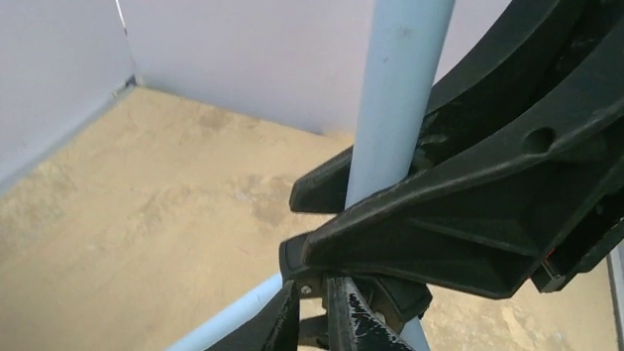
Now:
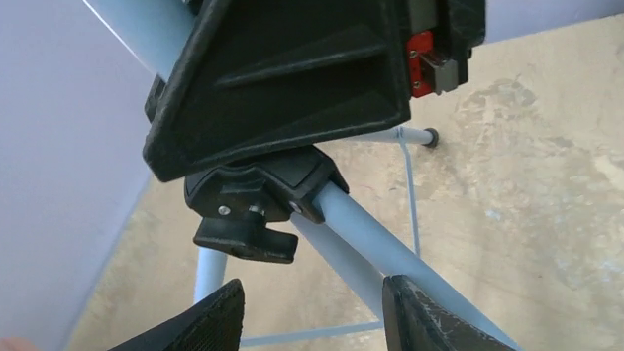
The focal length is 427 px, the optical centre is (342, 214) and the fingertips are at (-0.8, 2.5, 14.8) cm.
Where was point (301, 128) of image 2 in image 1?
[431, 269]
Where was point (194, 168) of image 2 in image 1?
[338, 265]
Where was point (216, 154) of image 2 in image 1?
[362, 262]
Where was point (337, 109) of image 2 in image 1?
[459, 263]
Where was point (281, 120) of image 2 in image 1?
[419, 256]
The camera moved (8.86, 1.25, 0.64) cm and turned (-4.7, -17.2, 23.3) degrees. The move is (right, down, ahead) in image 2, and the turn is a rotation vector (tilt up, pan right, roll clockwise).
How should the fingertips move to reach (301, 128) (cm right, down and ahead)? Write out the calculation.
Match in image 1: (431, 269)
Lens distortion: small
Corrected for the turn = (431, 269) rotated by (4.7, 17.2, -23.3) degrees = (584, 167)
Parallax in x = 584 - 301 = 283 px
Pixels from centre = 584 - 342 = 242 px
Depth = (focal length * move right - pixels from centre * move ahead) / parallax = (427 * 8.86 - 242 * 0.64) / 283 = (3783.22 - 154.88) / 283 = 3628.34 / 283 = 12.8 cm
Right of the camera = (x - centre x) * depth / focal length = (301 - 342) * 12.8 / 427 = -1.2 cm
Down from the camera = (y - centre y) * depth / focal length = (128 - 214) * 12.8 / 427 = -2.6 cm
From the fingertips = (right, down, depth) - fingertips = (-1.2, -2.6, 12.8) - (-0.8, 2.5, 14.8) = (-0.4, -5.1, -2.0) cm
If I closed now, would that point be between the fingertips? no
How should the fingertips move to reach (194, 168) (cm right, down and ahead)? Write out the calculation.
Match in image 1: (338, 265)
Lens distortion: small
Corrected for the turn = (338, 265) rotated by (4.7, 17.2, -23.3) degrees = (481, 203)
Parallax in x = 481 - 194 = 287 px
Pixels from centre = 481 - 342 = 139 px
Depth = (focal length * move right - pixels from centre * move ahead) / parallax = (427 * 8.86 - 139 * 0.64) / 287 = (3783.22 - 88.96) / 287 = 3694.26 / 287 = 12.9 cm
Right of the camera = (x - centre x) * depth / focal length = (194 - 342) * 12.9 / 427 = -4.5 cm
Down from the camera = (y - centre y) * depth / focal length = (168 - 214) * 12.9 / 427 = -1.4 cm
From the fingertips = (right, down, depth) - fingertips = (-4.5, -1.4, 12.9) - (-0.8, 2.5, 14.8) = (-3.7, -3.9, -1.9) cm
If I closed now, would that point be between the fingertips? no
